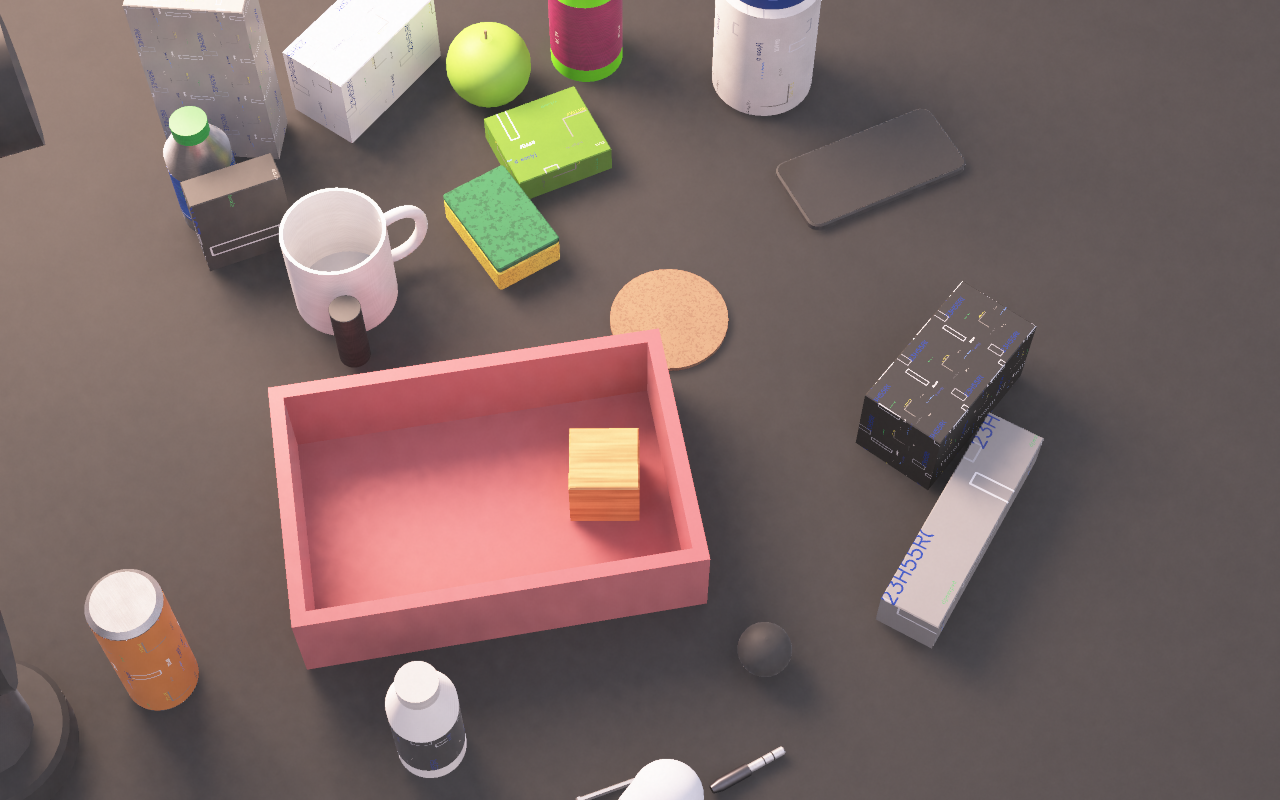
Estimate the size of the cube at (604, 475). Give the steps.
Actual span ≈ 7.1 cm
Endpoints: (604, 428), (604, 520)
Span in pixels = 520 - 428 = 92 px
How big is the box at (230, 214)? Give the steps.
Actual span ≈ 7.6 cm
Endpoints: (194, 227), (285, 196)
Span in pixels = sqrt((285 - 194)^2 + (227 - 196)^2) = 96 px
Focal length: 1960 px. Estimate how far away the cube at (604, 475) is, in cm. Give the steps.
Distance = focal length * actual span / span in pixels = 1960 * 7.1 / 92 = 151.3 cm
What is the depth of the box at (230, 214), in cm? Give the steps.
Distance = focal length * actual span / span in pixels = 1960 * 7.6 / 96 = 155.2 cm
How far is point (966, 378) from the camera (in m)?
1.483
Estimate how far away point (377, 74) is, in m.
1.664
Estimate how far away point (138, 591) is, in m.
1.326
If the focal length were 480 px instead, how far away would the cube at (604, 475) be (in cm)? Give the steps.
Distance = focal length * actual span / span in pixels = 480 * 7.1 / 92 = 37.0 cm
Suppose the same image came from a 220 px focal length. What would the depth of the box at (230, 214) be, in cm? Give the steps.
Distance = focal length * actual span / span in pixels = 220 * 7.6 / 96 = 17.4 cm
